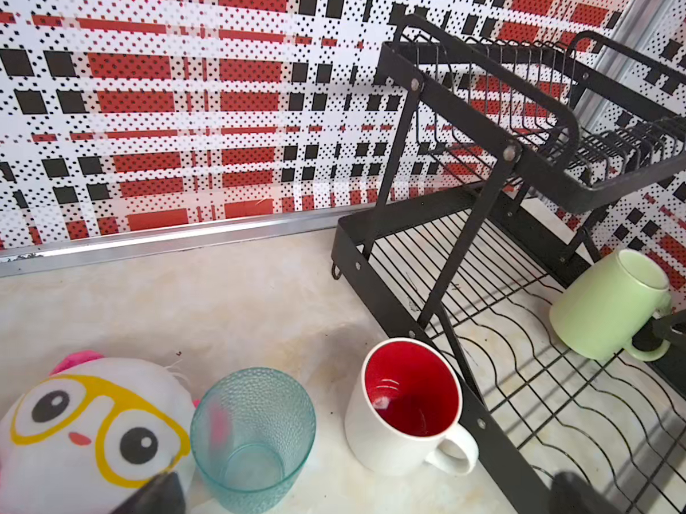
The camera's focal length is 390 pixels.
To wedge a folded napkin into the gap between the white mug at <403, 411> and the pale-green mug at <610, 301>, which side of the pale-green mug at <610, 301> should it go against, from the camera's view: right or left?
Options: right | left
left

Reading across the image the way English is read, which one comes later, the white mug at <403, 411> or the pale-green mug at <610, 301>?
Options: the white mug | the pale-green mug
the pale-green mug

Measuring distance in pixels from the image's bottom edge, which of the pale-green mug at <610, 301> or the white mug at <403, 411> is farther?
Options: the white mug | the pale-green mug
the pale-green mug

